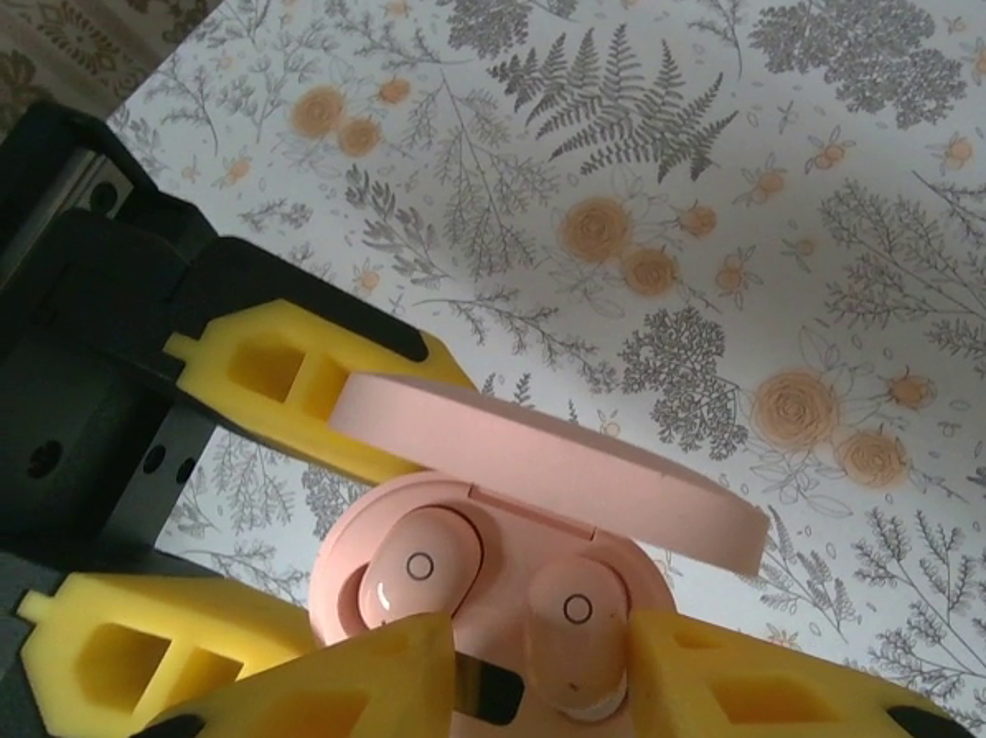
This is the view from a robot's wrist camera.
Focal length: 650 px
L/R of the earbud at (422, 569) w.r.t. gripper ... left
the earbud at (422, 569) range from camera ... 9.3 cm
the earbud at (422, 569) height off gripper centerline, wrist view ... up by 0.9 cm
